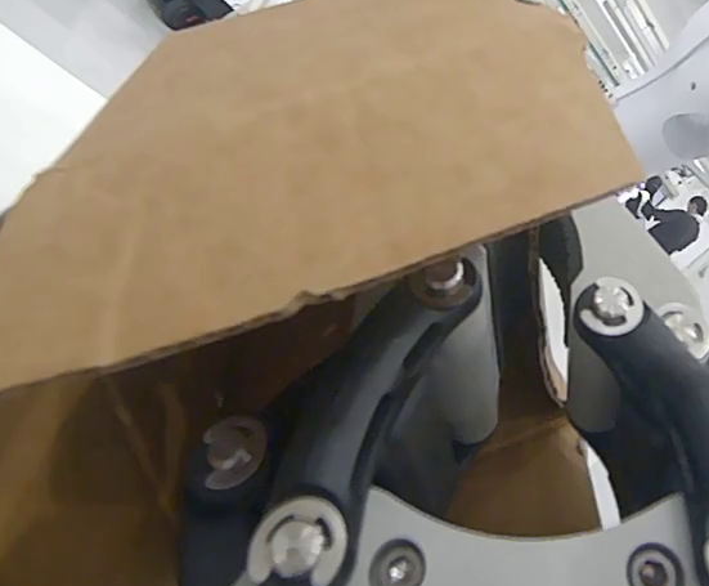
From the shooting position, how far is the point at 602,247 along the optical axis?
98mm

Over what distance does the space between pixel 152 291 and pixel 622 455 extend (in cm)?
6.5

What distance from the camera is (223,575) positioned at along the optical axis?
0.254 feet

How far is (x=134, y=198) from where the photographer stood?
9.3cm

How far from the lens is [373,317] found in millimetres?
94

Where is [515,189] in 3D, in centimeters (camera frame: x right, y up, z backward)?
(2.0, 1.2, -7.5)

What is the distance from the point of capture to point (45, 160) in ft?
1.80

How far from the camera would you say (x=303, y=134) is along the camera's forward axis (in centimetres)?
9.4

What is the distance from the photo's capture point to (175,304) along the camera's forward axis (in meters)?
0.08

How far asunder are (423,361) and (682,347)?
36mm

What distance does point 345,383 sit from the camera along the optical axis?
8.6cm

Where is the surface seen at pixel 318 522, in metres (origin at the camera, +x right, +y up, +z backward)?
(-0.003, -0.023, -0.072)

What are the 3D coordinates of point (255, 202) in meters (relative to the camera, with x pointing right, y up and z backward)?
(-0.013, 0.012, -0.086)

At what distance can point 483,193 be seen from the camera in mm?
76

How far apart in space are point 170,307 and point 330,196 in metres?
0.02

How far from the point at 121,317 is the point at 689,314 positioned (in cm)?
7.5

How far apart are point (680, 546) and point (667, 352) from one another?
2.6cm
